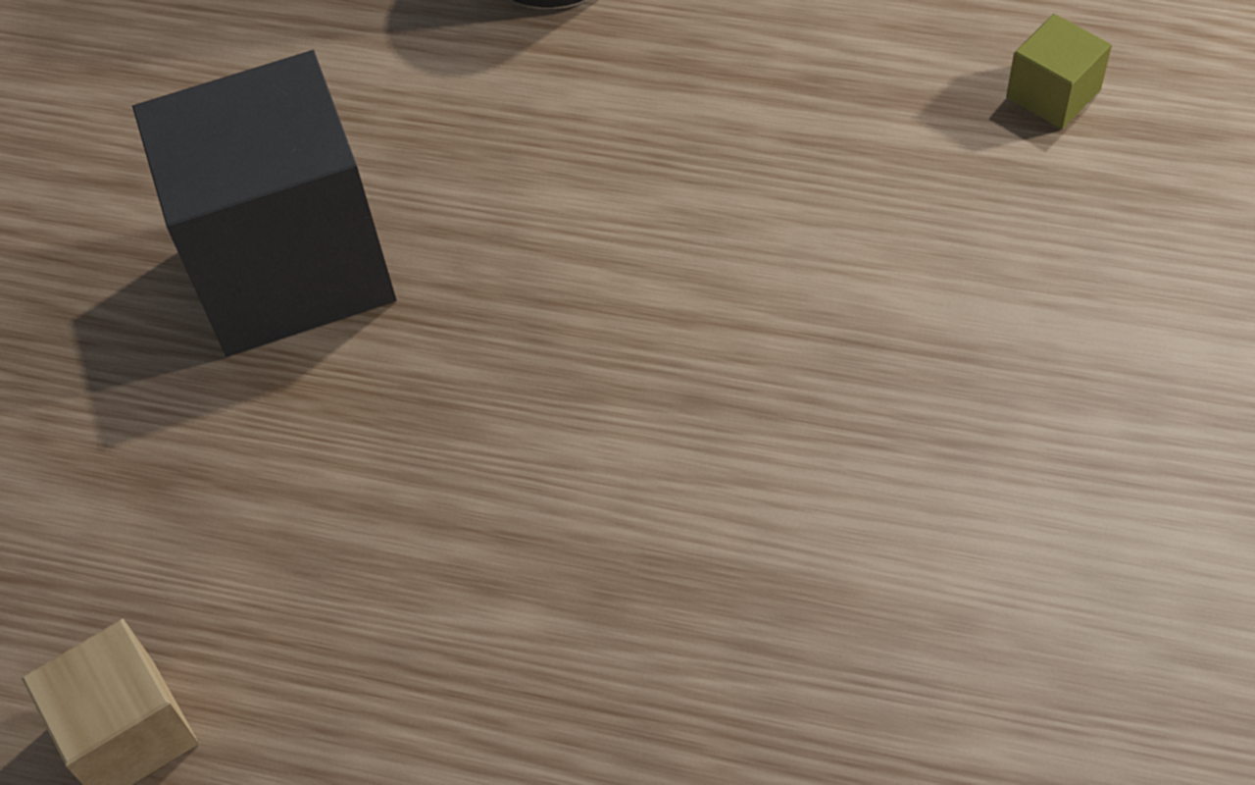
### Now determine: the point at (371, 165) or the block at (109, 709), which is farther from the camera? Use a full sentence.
Between the point at (371, 165) and the block at (109, 709), the object deeper in the scene is the point at (371, 165).

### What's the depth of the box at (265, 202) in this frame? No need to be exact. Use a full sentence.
From where the picture was taken, the box at (265, 202) is about 0.72 meters away.

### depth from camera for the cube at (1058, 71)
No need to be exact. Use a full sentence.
In camera coordinates, the cube at (1058, 71) has a depth of 0.81 meters.

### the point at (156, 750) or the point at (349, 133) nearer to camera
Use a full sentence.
Between the point at (349, 133) and the point at (156, 750), the nearer to the camera turns out to be the point at (156, 750).

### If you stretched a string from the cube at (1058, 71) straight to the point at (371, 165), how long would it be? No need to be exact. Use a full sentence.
The actual distance between the cube at (1058, 71) and the point at (371, 165) is close to 0.33 meters.

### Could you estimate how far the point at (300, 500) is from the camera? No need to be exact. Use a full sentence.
Seen from the camera, the point at (300, 500) lies at a depth of 0.75 meters.

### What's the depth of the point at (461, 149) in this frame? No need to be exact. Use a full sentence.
The camera sees the point at (461, 149) at a depth of 0.85 meters.

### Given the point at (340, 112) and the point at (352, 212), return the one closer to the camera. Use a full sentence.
Measured from the camera, the closer of the point at (340, 112) and the point at (352, 212) is the point at (352, 212).

